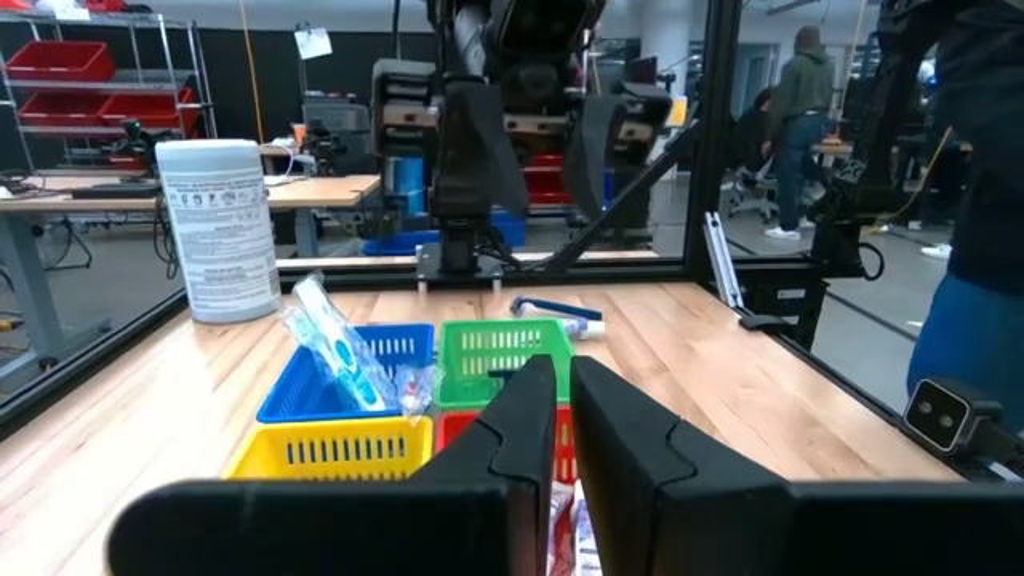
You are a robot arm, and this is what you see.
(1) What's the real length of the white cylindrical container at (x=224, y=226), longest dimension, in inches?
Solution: around 8.4 in
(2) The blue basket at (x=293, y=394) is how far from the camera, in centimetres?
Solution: around 37.9 cm
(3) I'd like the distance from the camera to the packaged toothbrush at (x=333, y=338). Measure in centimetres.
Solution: around 42.2 cm
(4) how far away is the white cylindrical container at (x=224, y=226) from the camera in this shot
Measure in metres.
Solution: around 0.595 m
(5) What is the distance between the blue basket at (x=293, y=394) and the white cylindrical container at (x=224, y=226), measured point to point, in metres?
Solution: around 0.316 m
